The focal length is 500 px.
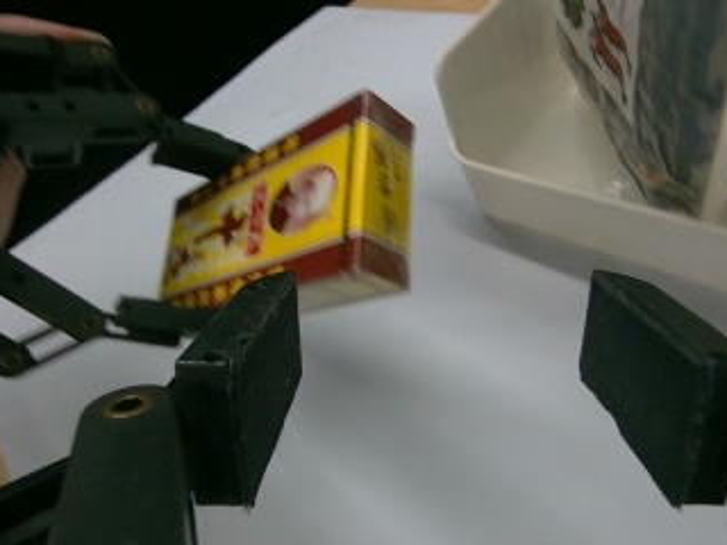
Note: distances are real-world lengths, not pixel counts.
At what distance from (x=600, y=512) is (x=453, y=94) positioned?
202 mm

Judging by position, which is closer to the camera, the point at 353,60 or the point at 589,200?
the point at 589,200

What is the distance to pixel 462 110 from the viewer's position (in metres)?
0.262

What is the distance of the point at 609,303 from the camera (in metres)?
0.086

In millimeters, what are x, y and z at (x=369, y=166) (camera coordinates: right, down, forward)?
(2, -31, 144)

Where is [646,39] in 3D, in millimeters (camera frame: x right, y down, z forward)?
(97, -80, 162)

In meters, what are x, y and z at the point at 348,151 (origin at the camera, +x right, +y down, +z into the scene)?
(-0.004, -0.036, 0.149)

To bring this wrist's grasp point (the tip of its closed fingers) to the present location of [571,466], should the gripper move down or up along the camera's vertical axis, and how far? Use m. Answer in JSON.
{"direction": "down", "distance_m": 0.071}

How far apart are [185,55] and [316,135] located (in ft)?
3.456

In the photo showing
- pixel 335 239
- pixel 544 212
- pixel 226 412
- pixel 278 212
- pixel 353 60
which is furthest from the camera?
pixel 353 60

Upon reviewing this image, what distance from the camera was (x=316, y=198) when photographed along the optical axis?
0.501 ft

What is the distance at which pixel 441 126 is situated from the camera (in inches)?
14.22

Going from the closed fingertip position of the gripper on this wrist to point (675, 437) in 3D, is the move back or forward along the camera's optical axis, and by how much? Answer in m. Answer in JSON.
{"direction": "back", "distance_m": 0.042}

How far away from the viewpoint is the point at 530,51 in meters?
0.287

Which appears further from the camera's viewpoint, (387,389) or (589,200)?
(387,389)

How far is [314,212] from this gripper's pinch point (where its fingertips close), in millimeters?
58

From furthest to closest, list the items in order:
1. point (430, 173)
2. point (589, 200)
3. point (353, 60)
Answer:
point (353, 60), point (430, 173), point (589, 200)

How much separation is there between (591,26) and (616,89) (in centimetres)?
3.1

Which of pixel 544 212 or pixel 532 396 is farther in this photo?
pixel 544 212

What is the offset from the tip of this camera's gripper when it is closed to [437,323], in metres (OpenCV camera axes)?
(0.021, 0.020, 0.144)

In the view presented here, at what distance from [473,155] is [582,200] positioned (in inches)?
3.34

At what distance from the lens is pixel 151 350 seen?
1.067 ft

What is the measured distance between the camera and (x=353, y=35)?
516 millimetres

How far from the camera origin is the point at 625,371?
0.268ft

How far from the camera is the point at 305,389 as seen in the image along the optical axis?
26.1 centimetres

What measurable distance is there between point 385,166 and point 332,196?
0.059 feet

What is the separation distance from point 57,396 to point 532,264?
30.8cm
